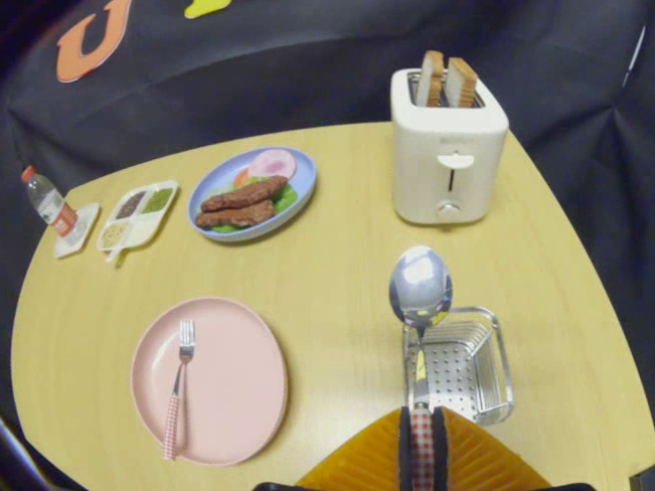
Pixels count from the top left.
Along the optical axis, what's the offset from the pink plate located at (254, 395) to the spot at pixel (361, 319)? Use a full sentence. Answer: The difference in camera distance, the spot at pixel (361, 319) minus the pink plate located at (254, 395), is 4.8 centimetres.
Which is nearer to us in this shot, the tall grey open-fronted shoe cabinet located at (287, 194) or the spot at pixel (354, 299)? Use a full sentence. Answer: I don't see any tall grey open-fronted shoe cabinet in this image.
